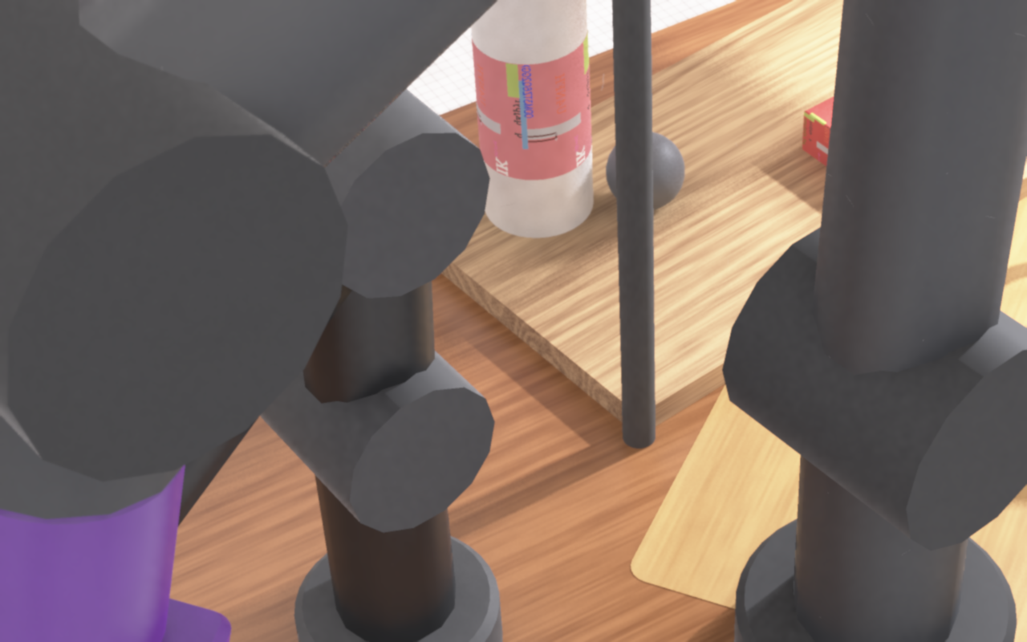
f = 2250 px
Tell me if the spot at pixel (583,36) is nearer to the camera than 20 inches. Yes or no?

no

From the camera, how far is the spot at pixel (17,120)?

20.0 inches

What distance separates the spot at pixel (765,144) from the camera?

49.6 inches

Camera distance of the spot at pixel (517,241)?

47.6 inches

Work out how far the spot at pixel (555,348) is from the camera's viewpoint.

45.2 inches

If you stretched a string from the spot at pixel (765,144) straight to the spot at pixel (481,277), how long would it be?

7.4 inches

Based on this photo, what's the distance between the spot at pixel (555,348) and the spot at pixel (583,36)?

6.3 inches

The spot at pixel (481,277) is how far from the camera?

46.8 inches

